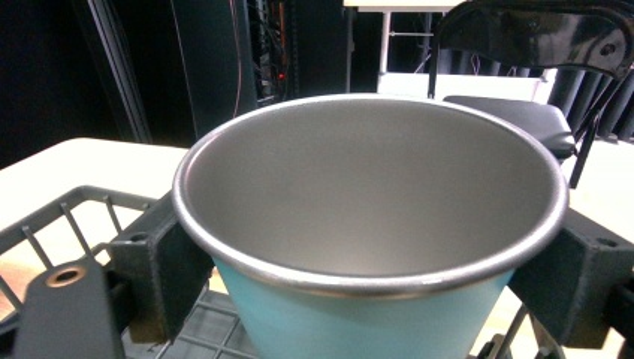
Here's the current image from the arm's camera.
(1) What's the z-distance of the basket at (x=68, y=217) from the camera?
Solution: ~17.4 centimeters
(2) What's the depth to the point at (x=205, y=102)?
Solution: ~135.2 centimeters
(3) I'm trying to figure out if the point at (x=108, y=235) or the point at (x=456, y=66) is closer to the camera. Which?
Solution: the point at (x=108, y=235)
